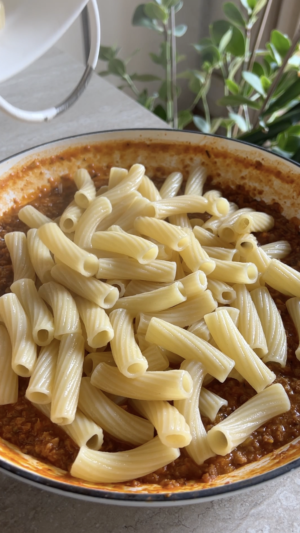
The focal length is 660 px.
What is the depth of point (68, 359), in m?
0.341
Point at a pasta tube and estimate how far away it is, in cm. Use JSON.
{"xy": [122, 462], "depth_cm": 32.2}
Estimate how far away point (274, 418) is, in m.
0.339
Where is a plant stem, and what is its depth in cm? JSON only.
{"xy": [174, 69], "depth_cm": 63.2}
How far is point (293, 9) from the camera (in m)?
0.686
